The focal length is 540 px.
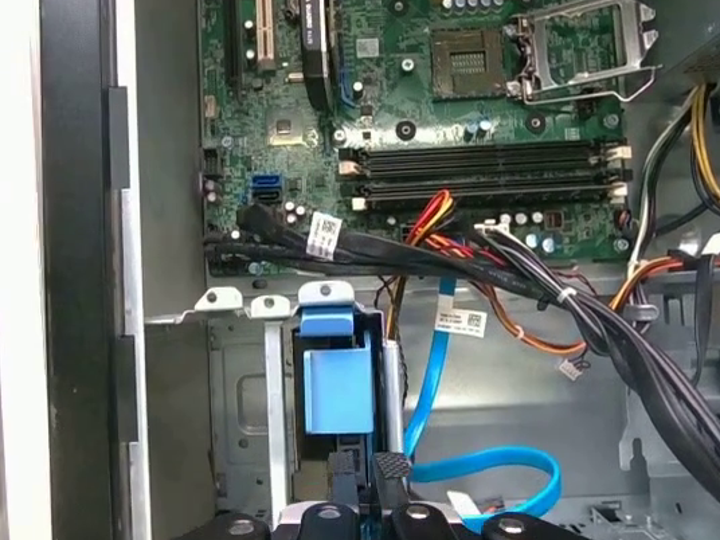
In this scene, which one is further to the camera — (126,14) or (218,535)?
(126,14)

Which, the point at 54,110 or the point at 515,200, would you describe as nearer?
the point at 54,110

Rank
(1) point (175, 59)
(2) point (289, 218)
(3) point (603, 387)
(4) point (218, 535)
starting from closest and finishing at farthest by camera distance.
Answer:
(4) point (218, 535)
(1) point (175, 59)
(2) point (289, 218)
(3) point (603, 387)

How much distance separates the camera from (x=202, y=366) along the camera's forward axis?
0.998 ft

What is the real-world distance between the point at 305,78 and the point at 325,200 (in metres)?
0.078

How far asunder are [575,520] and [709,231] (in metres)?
0.184

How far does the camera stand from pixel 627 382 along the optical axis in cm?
23.1

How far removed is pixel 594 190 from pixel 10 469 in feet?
1.256

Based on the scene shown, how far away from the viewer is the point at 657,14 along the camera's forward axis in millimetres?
288

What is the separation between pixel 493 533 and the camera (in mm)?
107

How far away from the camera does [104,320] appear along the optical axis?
15.0cm

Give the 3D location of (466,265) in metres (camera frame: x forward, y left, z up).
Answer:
(0.246, -0.048, 0.002)

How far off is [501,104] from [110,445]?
0.270 meters

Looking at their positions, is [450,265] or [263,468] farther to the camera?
[263,468]

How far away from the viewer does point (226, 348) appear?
12.58 inches

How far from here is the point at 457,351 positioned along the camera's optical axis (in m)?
0.324

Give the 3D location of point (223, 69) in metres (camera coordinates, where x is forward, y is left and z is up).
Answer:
(0.314, 0.082, 0.120)

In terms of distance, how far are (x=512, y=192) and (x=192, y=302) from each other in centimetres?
18.1

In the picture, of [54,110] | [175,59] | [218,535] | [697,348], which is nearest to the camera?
[218,535]

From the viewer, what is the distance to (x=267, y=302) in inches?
6.60

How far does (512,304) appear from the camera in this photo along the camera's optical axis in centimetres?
32.1

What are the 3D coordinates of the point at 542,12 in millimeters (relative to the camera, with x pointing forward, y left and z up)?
(308, -103, 146)

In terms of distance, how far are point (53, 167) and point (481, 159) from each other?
8.83 inches
